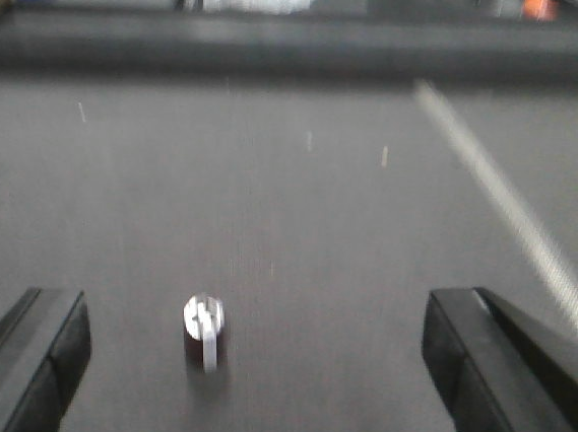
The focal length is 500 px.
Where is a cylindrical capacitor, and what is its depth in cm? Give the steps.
Location: (204, 309)
Edge pixels: (204, 294), (204, 370)
Size in pixels = 370 - 294 = 76 px
Actual size ≈ 5.5 cm
Depth = focal length × actual size / size in pixels = 500 × 5.5 / 76 = 36.2 cm
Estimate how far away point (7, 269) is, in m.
0.440
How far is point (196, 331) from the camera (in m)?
0.347
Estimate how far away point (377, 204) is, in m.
0.537
